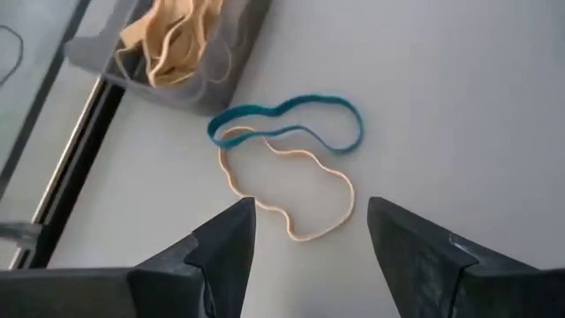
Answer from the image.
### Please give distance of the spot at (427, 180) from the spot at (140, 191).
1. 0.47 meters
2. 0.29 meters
2

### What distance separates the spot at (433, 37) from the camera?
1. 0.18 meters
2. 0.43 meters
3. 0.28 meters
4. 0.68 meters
3

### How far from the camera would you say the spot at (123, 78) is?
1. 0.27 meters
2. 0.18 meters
1

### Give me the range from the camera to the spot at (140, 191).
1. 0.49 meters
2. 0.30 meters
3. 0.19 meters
2

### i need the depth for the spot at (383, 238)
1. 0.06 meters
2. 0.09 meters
2

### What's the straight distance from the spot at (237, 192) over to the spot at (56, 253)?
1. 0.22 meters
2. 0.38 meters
1

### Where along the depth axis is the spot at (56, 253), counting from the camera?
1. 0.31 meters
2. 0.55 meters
1

